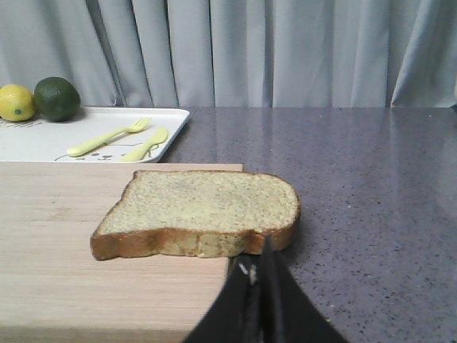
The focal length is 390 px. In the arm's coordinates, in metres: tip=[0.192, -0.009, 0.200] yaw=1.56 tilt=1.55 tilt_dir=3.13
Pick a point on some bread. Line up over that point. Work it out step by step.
Bread: at (203, 212)
Spot straight below the gripper: below the picture
Offset right in the picture ≈ -0.044 m
Offset up in the picture ≈ 0.169 m
Picture right, in the arm's axes = (cos(yaw), sin(yaw)) = (cos(1.56), sin(1.56)) = (0.011, 1.000)
Picture up, in the arm's axes = (-sin(yaw), cos(yaw)) = (-1.000, 0.011)
Move = offset right * picture right + offset up * picture up = -0.044 * (0.011, 1.000) + 0.169 * (-1.000, 0.011) = (-0.169, -0.042) m
Goal = tip + move = (0.192, -0.009) + (-0.169, -0.042) = (0.023, -0.051) m
Distance to move = sqrt((-0.169)^2 + (-0.042)^2) = 0.174 m
Lined up to begin with (within 0.02 m)? 0.174 >= 0.02, so no
